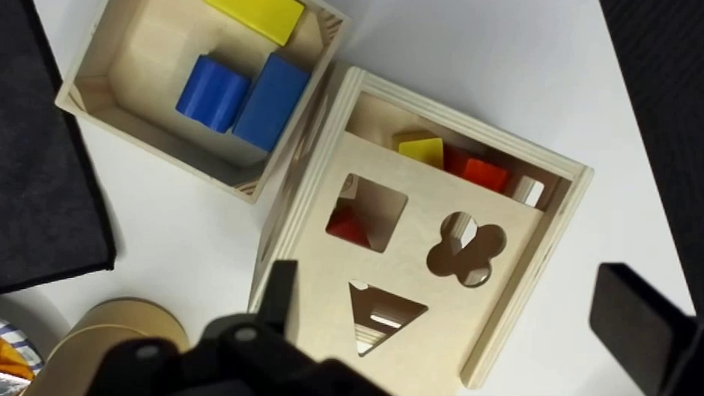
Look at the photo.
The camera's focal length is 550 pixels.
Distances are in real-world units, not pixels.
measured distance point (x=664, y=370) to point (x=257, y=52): 332mm
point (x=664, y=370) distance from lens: 126mm
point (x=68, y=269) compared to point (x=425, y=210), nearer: point (x=425, y=210)
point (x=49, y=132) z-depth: 387mm
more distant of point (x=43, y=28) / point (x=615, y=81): point (x=615, y=81)
